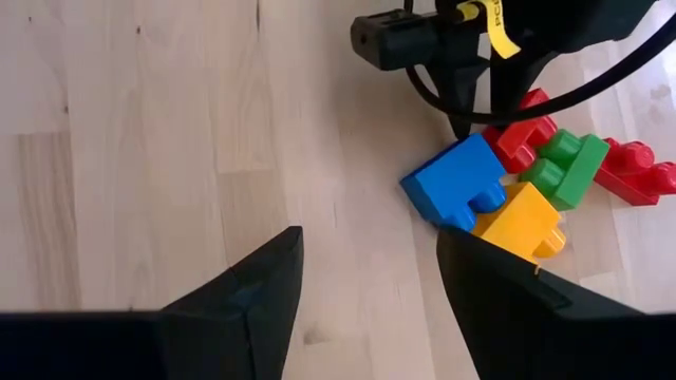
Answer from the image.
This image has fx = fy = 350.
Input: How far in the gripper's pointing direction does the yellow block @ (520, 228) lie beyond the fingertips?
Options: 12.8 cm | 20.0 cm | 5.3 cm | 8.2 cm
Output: 12.8 cm
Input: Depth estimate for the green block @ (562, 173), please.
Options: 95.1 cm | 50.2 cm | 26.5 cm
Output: 26.5 cm
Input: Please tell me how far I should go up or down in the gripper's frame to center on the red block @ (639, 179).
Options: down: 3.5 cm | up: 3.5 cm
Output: down: 3.5 cm
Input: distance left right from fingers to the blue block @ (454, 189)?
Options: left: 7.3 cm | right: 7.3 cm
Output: right: 7.3 cm
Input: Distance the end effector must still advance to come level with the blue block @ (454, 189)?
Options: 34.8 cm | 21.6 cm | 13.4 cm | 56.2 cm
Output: 13.4 cm
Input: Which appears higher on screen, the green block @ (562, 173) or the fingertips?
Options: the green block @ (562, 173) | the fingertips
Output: the green block @ (562, 173)
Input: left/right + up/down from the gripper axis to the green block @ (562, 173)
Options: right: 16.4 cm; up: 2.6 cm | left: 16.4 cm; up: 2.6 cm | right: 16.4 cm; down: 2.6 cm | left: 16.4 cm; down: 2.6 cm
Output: right: 16.4 cm; down: 2.6 cm
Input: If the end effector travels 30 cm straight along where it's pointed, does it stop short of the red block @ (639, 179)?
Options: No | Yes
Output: No
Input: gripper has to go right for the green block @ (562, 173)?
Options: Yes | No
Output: Yes
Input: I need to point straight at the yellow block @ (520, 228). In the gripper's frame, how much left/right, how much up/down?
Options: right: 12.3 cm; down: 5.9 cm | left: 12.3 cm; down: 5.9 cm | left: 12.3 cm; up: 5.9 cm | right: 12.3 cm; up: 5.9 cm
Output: right: 12.3 cm; down: 5.9 cm
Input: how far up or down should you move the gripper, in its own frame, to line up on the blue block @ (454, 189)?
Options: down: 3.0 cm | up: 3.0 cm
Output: down: 3.0 cm
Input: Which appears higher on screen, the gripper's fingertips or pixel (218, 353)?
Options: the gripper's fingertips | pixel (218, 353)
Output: the gripper's fingertips
